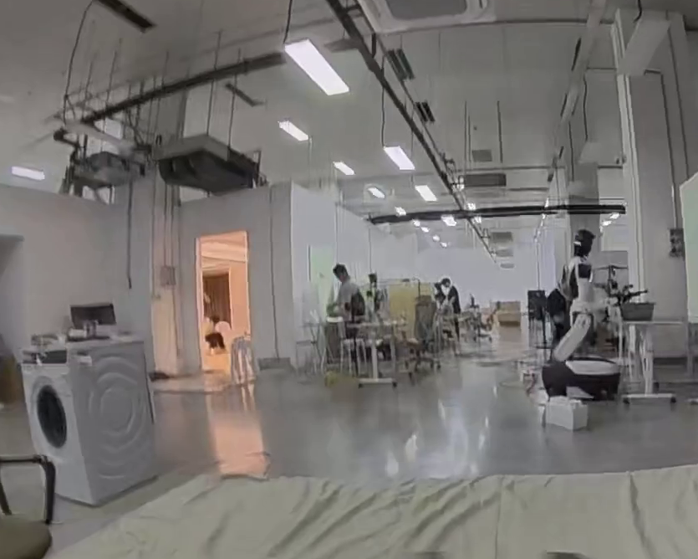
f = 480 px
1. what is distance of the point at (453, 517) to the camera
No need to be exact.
Roughly 88 cm from the viewpoint.
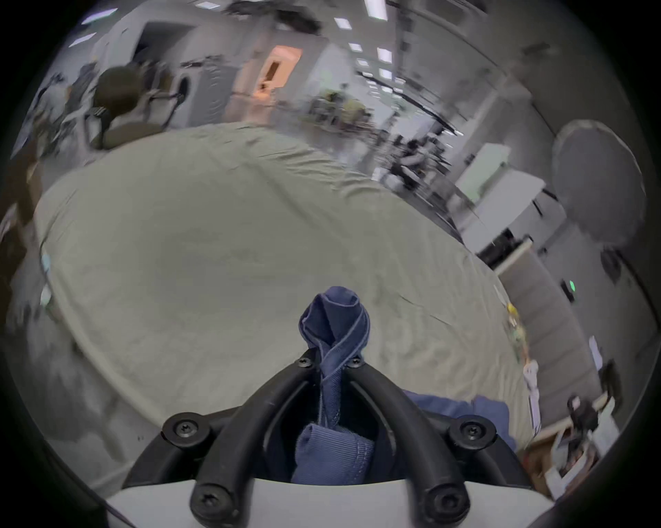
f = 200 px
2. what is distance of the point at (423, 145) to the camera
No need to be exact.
Roughly 318 cm from the viewpoint.
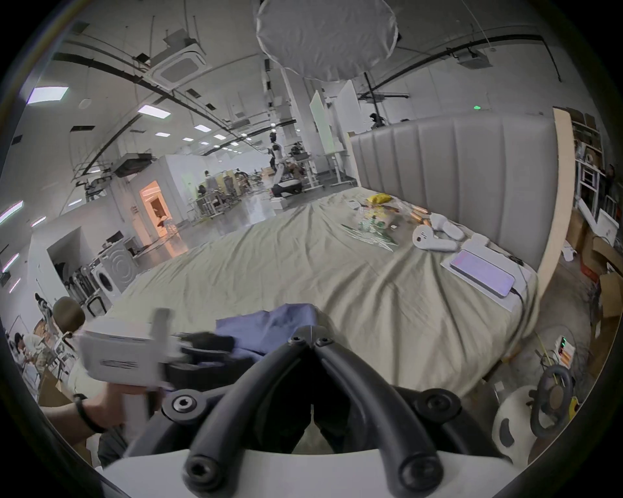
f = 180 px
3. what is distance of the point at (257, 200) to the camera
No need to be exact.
Roughly 514 cm from the viewpoint.
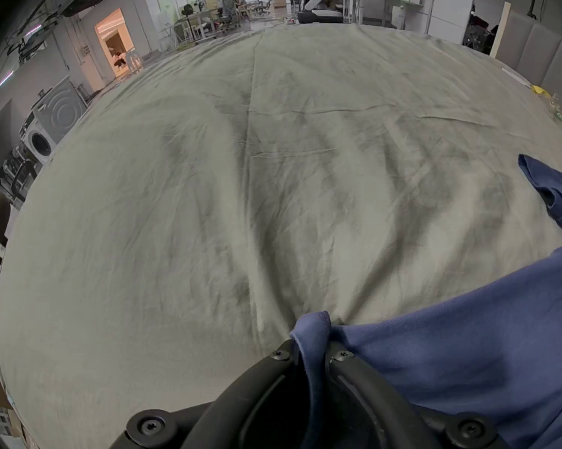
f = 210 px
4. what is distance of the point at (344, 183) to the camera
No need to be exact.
Roughly 13 cm from the viewpoint.
